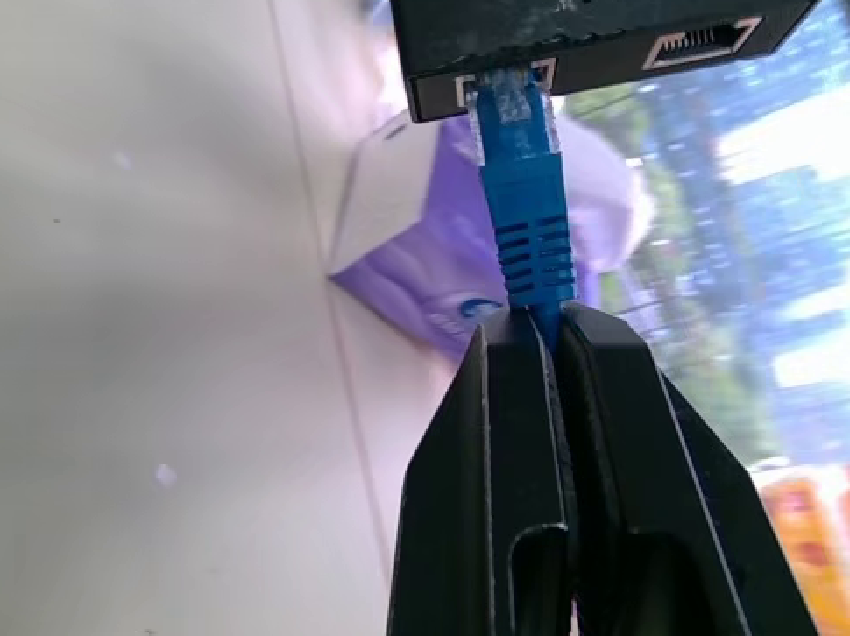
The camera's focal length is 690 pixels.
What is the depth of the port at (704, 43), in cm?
8.7
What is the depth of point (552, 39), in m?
0.09
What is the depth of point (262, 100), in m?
0.35
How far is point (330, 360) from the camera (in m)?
0.33
